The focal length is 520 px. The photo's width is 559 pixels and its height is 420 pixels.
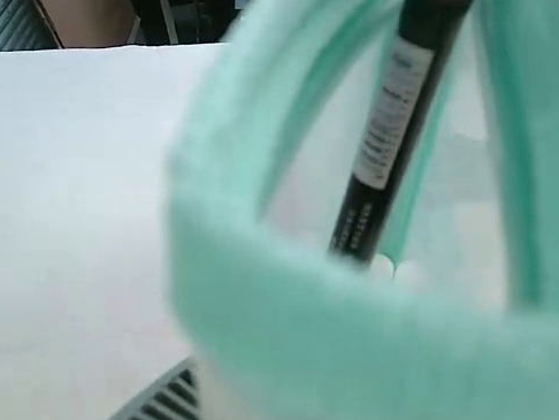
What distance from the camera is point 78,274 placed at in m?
0.309

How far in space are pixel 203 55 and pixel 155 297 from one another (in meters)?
0.249

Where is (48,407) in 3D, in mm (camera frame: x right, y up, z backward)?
(-113, -97, -253)

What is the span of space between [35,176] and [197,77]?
150 mm

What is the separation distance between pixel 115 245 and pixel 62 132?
0.447ft

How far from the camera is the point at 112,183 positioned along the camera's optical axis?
1.183 feet

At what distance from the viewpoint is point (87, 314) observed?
289 mm

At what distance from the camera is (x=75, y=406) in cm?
25.2

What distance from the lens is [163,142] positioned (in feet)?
1.264

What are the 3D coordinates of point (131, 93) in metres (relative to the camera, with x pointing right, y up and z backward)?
(-0.121, 0.095, -0.434)

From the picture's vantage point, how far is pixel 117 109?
1.378 feet

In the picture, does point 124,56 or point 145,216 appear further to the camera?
point 124,56

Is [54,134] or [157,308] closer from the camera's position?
[157,308]

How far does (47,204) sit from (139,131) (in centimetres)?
8.6

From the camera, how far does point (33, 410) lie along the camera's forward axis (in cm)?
25.3

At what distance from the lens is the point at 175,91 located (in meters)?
0.428
